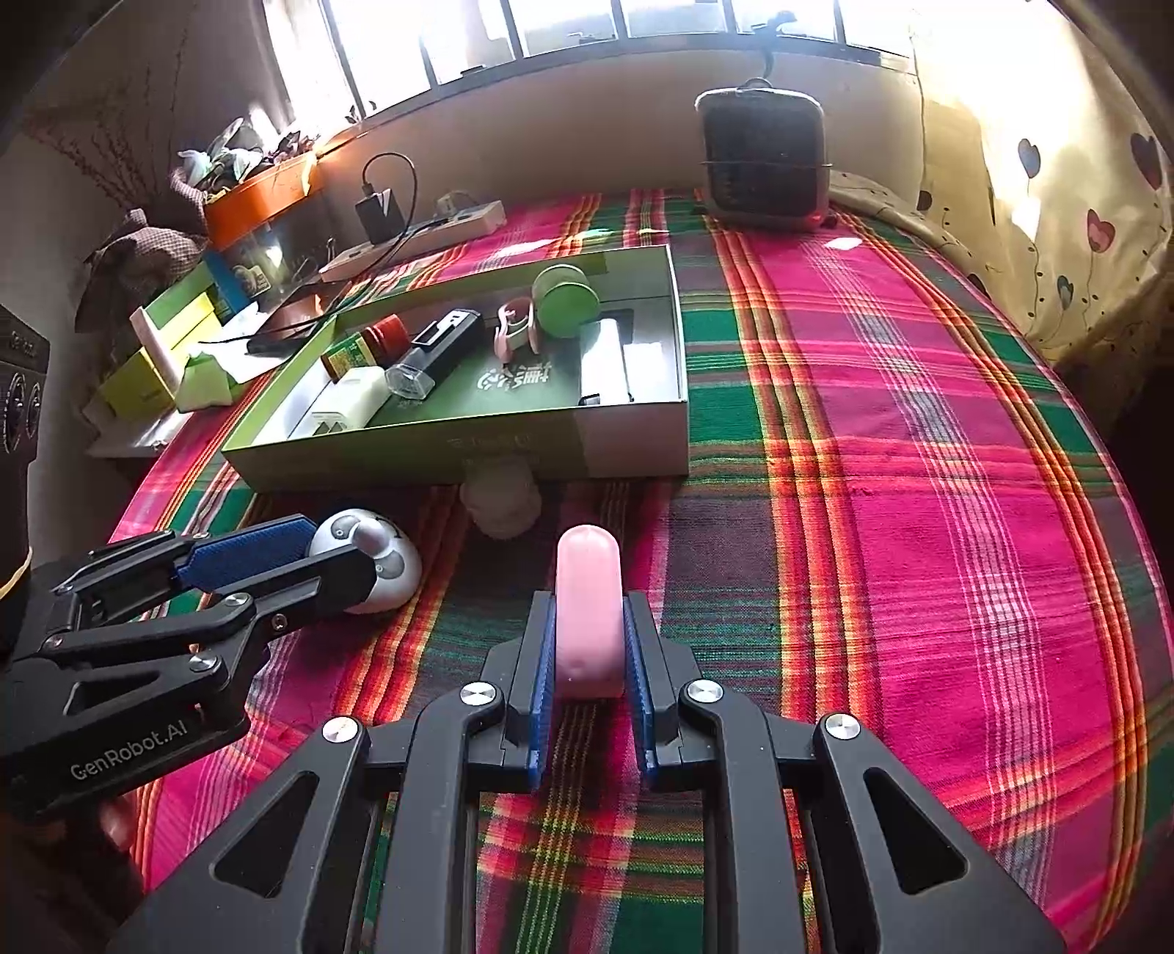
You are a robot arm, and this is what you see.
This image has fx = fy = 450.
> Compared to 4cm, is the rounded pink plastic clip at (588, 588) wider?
No
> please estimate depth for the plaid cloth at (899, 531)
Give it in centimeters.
12.9cm
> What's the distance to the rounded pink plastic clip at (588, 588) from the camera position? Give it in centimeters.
11.4cm
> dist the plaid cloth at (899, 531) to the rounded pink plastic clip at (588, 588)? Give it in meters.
0.110m
